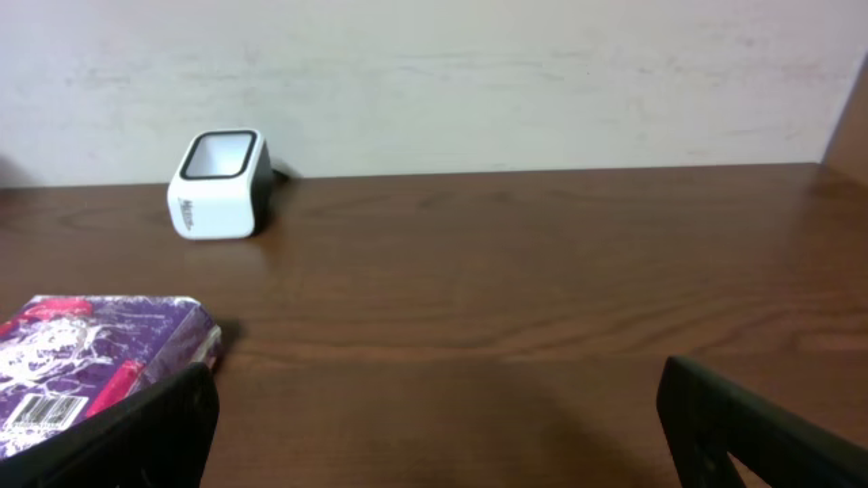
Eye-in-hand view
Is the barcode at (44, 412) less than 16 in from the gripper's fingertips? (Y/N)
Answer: Y
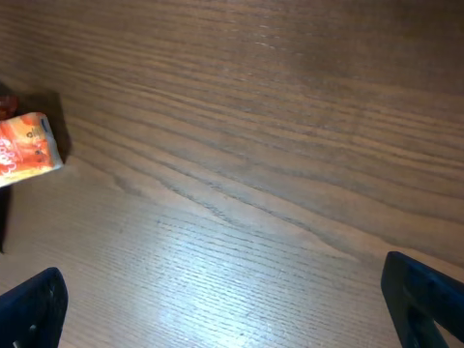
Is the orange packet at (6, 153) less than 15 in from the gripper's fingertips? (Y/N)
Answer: Y
